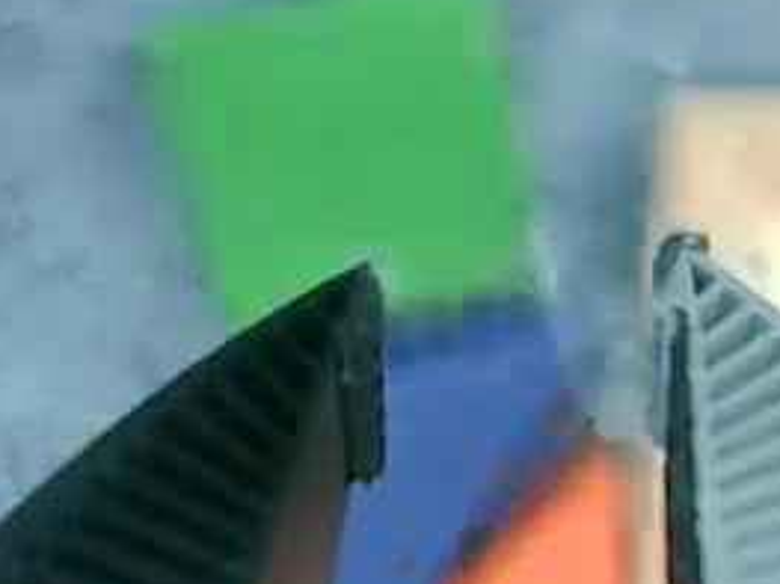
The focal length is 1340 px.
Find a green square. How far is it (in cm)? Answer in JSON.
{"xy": [339, 125], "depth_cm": 13.8}
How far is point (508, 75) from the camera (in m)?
0.144
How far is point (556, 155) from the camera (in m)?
0.147
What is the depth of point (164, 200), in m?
0.150
